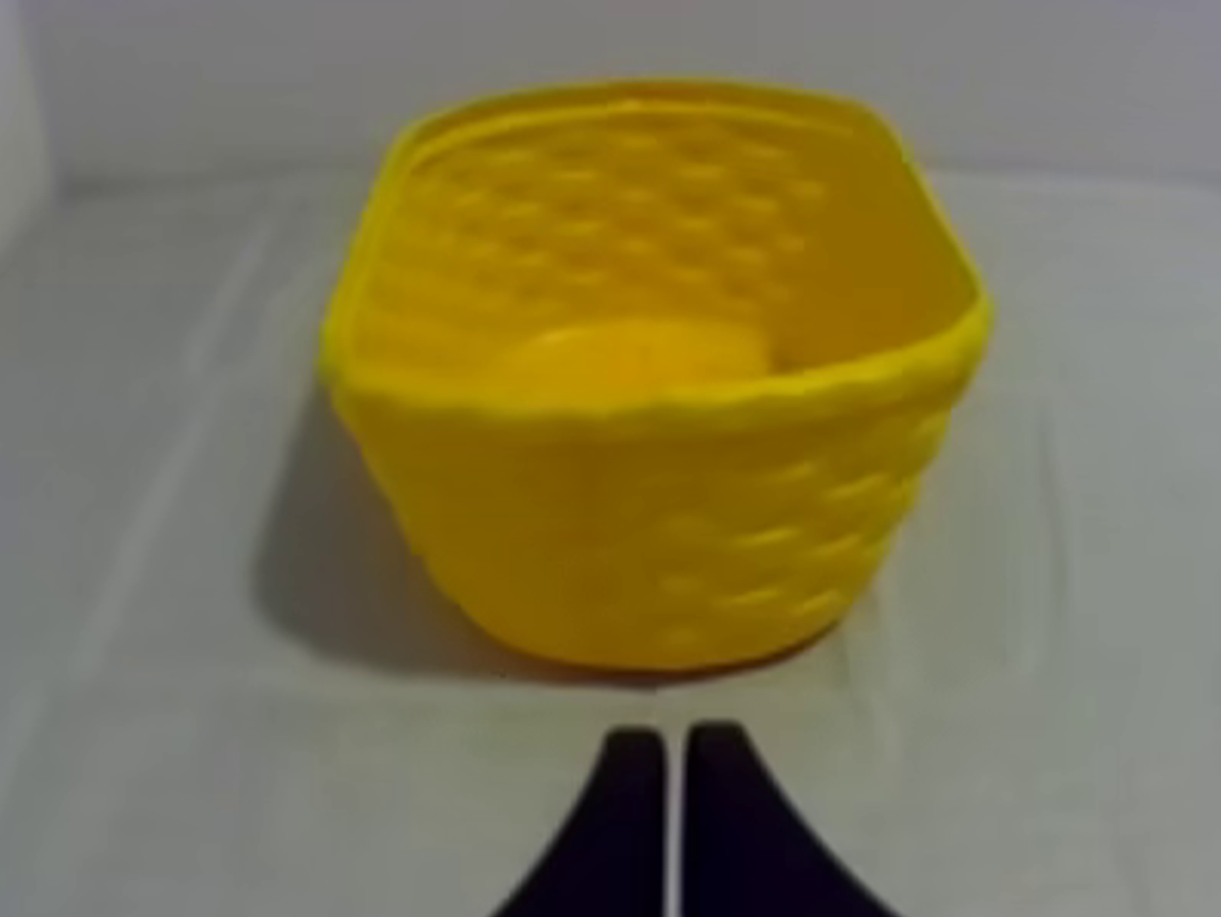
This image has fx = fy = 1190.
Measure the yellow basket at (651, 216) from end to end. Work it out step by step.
Physical span ≈ 17.5 cm
Endpoints: (323, 374), (970, 374)
Span in the image = 970 - 323 = 647 px
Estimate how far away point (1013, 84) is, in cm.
62.7
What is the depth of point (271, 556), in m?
0.420
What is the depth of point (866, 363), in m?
0.298
